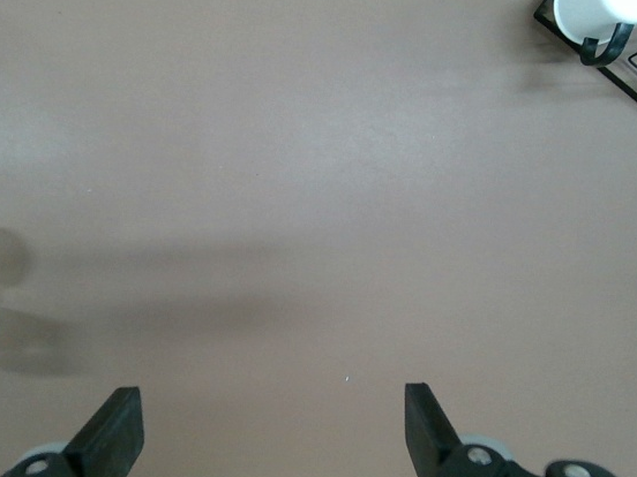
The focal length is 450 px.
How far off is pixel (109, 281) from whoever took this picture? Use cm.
It's about 60.7 centimeters away.
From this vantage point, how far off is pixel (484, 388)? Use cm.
Roughly 64.3 centimeters from the viewpoint.
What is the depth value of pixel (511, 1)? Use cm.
About 57.4 centimeters from the camera.
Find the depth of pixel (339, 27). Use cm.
About 57.2 centimeters from the camera.
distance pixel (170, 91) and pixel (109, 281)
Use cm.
It's about 27.2 centimeters.
